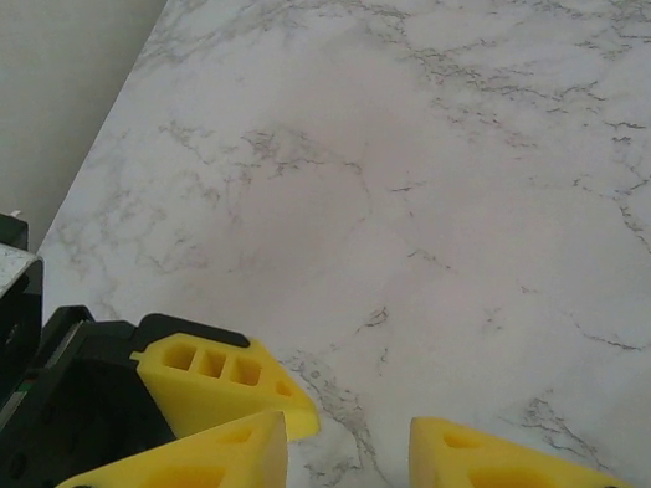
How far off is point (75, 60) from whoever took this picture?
61.0cm.
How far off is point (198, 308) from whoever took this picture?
33.2cm.
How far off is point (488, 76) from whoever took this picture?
25.5cm.
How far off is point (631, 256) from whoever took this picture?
18.0cm.
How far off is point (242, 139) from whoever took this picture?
37.8cm.
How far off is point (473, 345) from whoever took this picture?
20.5cm.
